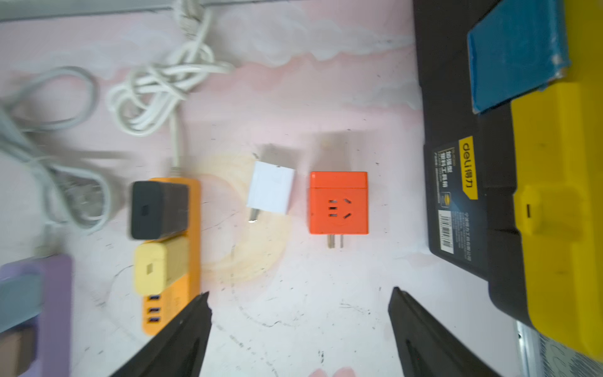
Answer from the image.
Camera distance of the yellow plug at (x=161, y=264), in centimeters? Digits only.
=> 19.3
Camera distance of the black plug at (x=157, y=209), in centimeters? Digits only.
=> 18.7
Camera distance of the white plug at (x=270, y=193), in centimeters? Digits only.
=> 24.3
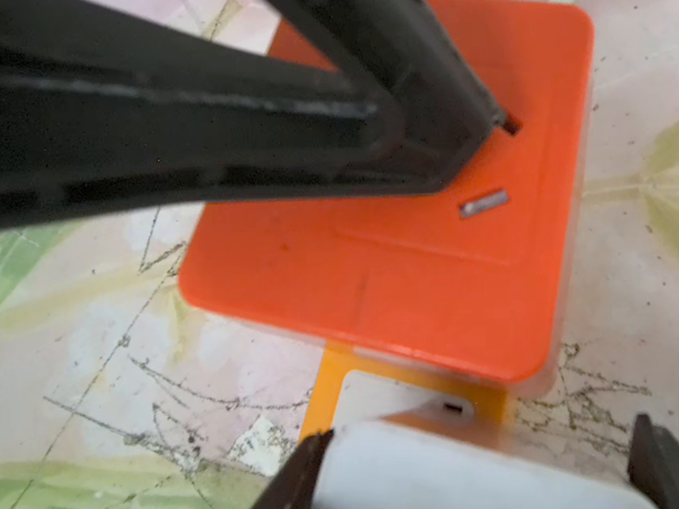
Camera distance of the spot at pixel (x=6, y=285), in centimeters? Digits only.
=> 23.5
Camera distance of the spot at pixel (x=634, y=258), in centimeters? Digits only.
=> 15.0
Camera distance of the spot at pixel (x=545, y=177), in centimeters? Digits only.
=> 9.3
